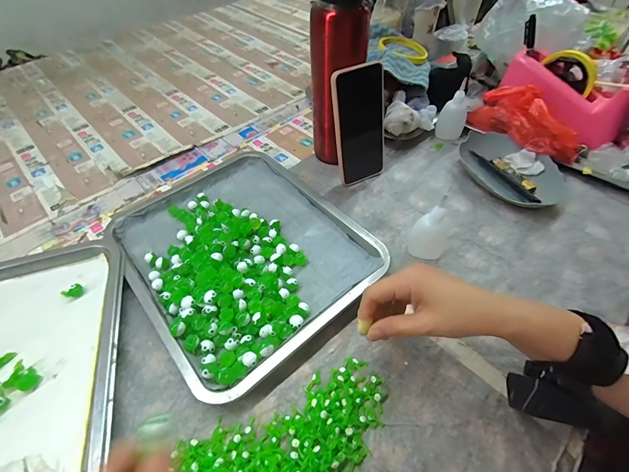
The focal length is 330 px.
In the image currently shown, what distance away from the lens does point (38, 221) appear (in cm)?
47.5

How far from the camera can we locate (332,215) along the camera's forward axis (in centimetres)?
44.1

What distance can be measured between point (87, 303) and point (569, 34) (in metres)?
0.823

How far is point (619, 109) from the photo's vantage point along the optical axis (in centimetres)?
48.9

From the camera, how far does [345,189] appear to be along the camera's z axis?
1.644ft

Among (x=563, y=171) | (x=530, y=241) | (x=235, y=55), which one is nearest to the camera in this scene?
(x=530, y=241)

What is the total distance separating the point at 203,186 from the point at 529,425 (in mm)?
486

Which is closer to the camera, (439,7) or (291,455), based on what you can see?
(291,455)

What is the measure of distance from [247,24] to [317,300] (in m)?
0.893

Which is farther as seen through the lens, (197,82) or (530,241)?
(197,82)

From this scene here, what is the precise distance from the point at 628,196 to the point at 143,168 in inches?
28.91

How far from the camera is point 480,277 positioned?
39.5 centimetres

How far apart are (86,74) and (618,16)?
1.341 meters

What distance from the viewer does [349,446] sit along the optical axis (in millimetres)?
287

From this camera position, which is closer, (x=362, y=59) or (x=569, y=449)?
(x=569, y=449)

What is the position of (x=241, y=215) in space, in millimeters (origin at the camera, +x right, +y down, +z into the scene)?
(-102, -28, 457)

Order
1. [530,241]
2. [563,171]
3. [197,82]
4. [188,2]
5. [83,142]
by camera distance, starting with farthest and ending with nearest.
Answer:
1. [188,2]
2. [197,82]
3. [83,142]
4. [563,171]
5. [530,241]

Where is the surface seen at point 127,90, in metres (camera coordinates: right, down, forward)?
(-0.403, -0.314, 0.706)

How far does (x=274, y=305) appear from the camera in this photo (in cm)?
35.8

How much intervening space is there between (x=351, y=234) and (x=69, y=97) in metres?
0.684

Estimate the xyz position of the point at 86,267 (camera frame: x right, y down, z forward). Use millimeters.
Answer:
(-285, 39, 409)

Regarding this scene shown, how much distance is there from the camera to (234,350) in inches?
13.25

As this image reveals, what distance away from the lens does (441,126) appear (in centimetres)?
58.5
